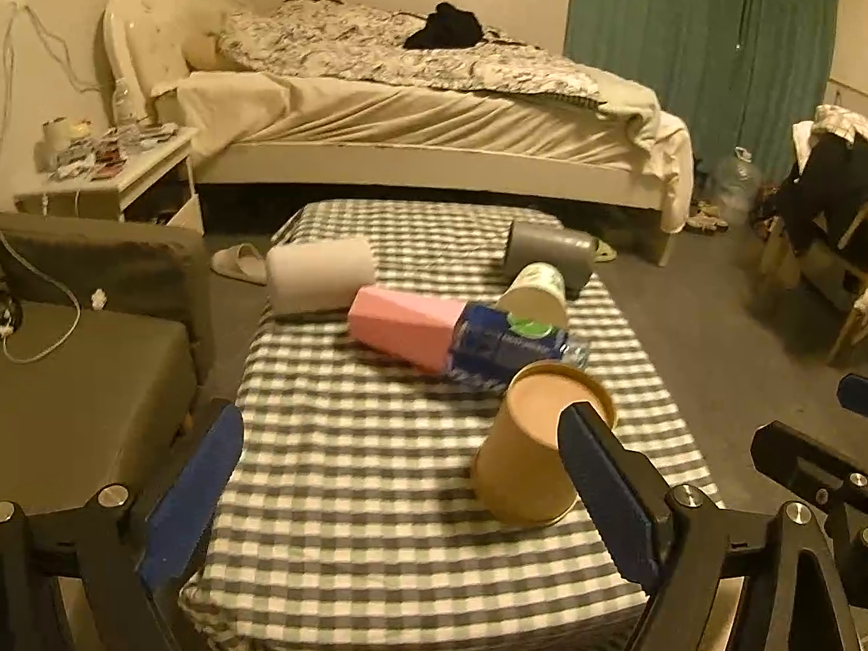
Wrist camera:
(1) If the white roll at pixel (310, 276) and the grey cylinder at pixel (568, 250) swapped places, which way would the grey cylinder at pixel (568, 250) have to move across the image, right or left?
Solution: Left
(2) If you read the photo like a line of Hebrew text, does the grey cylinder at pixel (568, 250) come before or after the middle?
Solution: Before
